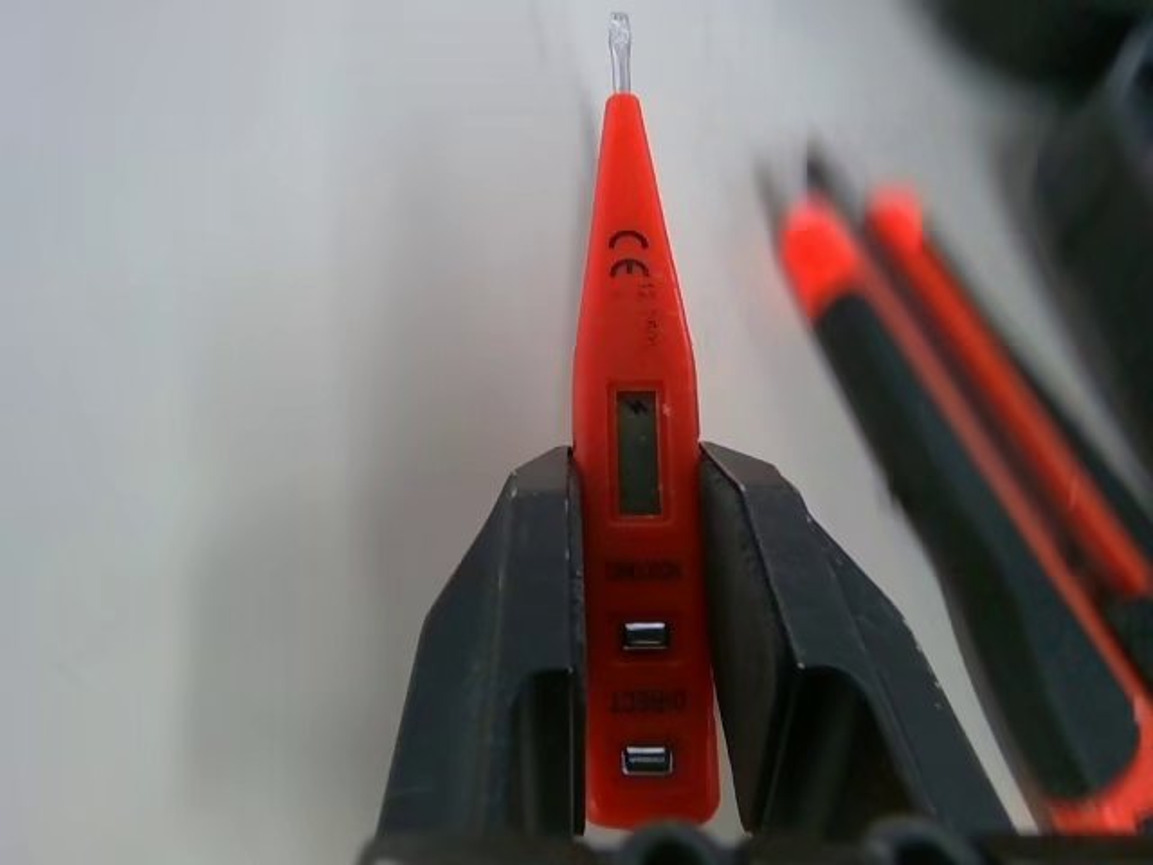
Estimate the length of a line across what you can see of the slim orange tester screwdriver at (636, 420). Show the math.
Physical span ≈ 1.6 cm
Edges: (572, 423), (698, 419)
Span in the image = √((698 - 572)² + (423 - 419)²) = 126 px
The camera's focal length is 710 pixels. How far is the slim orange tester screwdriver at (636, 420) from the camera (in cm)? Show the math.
Distance = focal length × physical span / span in the image = 710 × 1.6 / 126 = 9.0 cm
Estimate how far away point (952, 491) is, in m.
0.117
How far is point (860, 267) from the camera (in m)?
0.134
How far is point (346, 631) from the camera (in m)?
0.105
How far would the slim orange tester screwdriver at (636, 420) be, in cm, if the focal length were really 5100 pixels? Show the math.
Distance = focal length × physical span / span in the image = 5100 × 1.6 / 126 = 64.8 cm
